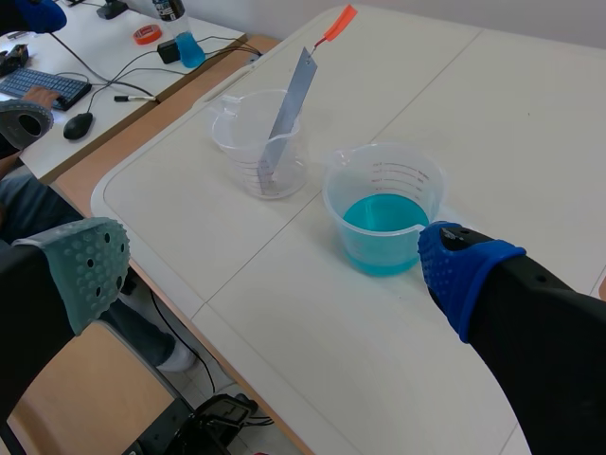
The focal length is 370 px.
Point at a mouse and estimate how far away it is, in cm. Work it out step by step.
Pixel: (77, 127)
Opposite edges: (66, 137), (90, 114)
Apparent size = √((90 - 66)² + (137 - 114)²) = 33 px
Real size ≈ 8.9 cm
Distance = focal length · real size / apparent size = 370 · 8.9 / 33 = 99.8 cm
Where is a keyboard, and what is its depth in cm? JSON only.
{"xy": [20, 81], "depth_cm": 120.6}
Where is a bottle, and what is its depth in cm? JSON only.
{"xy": [187, 52], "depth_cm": 104.4}
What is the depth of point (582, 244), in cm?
32.6
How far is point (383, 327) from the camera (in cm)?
31.5
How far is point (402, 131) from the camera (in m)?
0.452
